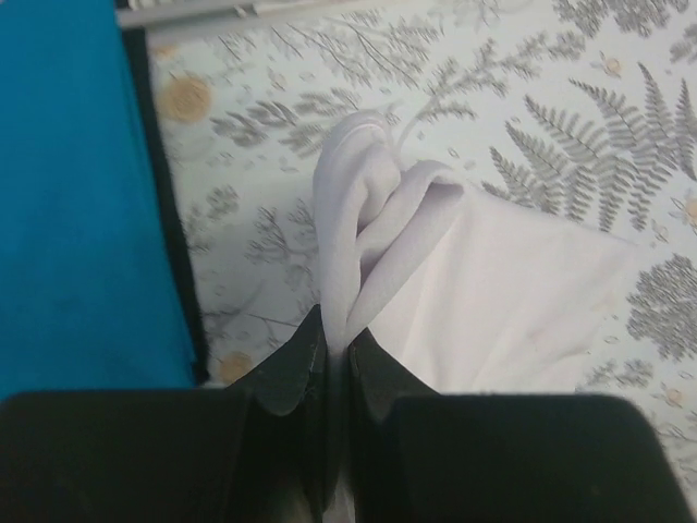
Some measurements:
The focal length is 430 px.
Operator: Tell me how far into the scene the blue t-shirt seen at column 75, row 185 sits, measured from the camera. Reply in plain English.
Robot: The depth of the blue t-shirt seen at column 75, row 185 is 20.8 cm.
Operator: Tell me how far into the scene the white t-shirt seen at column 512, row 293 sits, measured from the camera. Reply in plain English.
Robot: The depth of the white t-shirt seen at column 512, row 293 is 23.9 cm.
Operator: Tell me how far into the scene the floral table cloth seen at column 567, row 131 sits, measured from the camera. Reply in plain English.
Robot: The depth of the floral table cloth seen at column 567, row 131 is 25.2 cm.
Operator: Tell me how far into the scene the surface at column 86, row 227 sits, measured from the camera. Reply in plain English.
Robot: The depth of the surface at column 86, row 227 is 20.8 cm.
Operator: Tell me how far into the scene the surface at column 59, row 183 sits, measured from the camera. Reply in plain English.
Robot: The depth of the surface at column 59, row 183 is 20.7 cm.
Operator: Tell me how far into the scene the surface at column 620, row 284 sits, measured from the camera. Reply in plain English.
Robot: The depth of the surface at column 620, row 284 is 25.4 cm.
